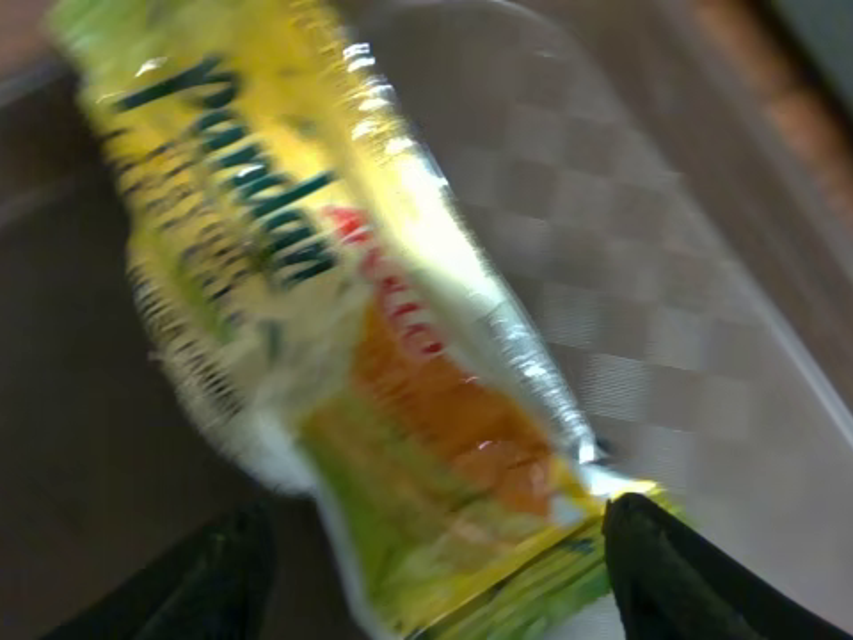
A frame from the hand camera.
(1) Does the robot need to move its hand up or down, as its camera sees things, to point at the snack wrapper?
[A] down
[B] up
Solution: B
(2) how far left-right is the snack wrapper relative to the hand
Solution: 0.013 m to the left
